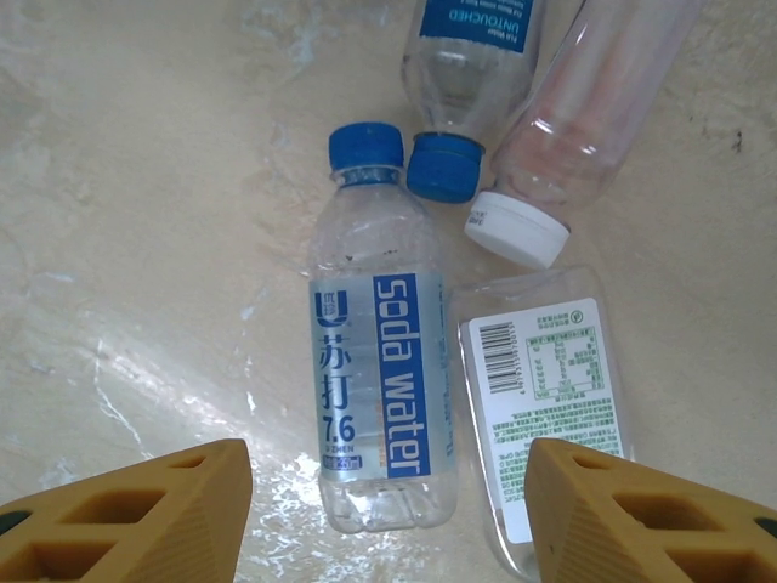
Q1. Which way does the pinkish bottle @ x=583, y=109 need to move, left or right, to be horizontally centred in the photo?
A1. left

Q2. Tell me if the blue-labelled bottle @ x=468, y=61 is on the right or left side of the gripper as shown in the photo.
A2. right

Q3. If the gripper heads right from where it is now, is it moving away from the white-labelled bottle @ x=546, y=413? Return a boolean.
A3. false

Q4. Suppose the gripper extends 3 centimeters forward. Do the fingertips end up beyond the point level with the white-labelled bottle @ x=546, y=413? Return a boolean.
A4. false

Q5. If the white-labelled bottle @ x=546, y=413 were slid to the pinkish bottle @ x=583, y=109, which way would it move in the image, down or up?
A5. up

